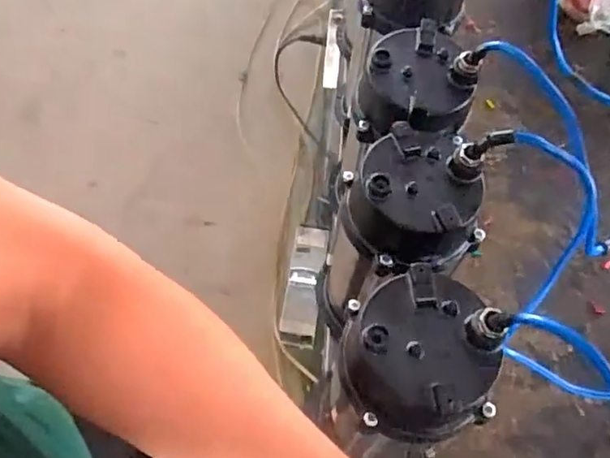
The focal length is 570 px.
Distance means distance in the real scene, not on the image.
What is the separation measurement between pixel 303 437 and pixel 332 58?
98.1 cm

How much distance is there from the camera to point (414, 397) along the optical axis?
0.412 m

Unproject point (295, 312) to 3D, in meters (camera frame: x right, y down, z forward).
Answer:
(-0.023, 0.207, 1.415)

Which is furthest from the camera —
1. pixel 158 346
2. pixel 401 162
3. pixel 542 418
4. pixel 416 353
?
pixel 542 418

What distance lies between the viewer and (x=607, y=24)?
3.106 feet

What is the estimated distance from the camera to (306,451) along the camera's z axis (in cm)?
36.7

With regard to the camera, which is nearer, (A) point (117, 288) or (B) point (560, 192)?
(A) point (117, 288)

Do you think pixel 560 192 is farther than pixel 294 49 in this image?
No

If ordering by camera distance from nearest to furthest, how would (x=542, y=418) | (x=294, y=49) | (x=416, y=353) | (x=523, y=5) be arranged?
(x=416, y=353) → (x=542, y=418) → (x=523, y=5) → (x=294, y=49)

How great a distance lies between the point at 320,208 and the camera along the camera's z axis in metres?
1.658

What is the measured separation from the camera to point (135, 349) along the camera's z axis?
33.2cm

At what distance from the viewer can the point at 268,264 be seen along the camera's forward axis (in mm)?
2023

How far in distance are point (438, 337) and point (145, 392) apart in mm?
212

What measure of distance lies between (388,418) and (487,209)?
0.437 meters

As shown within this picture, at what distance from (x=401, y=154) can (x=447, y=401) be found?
8.75 inches

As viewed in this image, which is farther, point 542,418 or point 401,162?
point 542,418

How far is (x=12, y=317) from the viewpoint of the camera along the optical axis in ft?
1.004

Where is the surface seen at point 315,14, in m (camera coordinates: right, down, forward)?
(0.039, -0.748, 1.975)

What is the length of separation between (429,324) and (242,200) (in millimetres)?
1698

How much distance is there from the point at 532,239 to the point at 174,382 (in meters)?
0.592

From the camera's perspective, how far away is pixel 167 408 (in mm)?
347

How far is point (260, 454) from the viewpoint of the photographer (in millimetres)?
363

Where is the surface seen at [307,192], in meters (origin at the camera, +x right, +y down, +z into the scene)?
(0.010, -0.117, 1.843)
